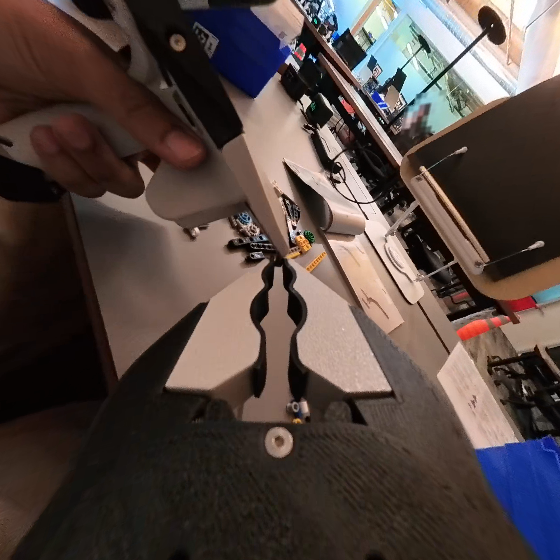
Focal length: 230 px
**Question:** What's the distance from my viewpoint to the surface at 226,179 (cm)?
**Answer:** ~12.0 centimeters

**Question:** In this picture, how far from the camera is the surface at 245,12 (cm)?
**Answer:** ~35.5 centimeters

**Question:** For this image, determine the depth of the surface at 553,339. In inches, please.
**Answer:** ~180.0 inches

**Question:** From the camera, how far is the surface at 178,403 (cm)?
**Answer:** ~6.1 centimeters

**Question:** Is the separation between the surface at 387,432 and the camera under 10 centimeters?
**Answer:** Yes

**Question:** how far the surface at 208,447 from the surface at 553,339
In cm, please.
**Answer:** ~708.0 centimeters

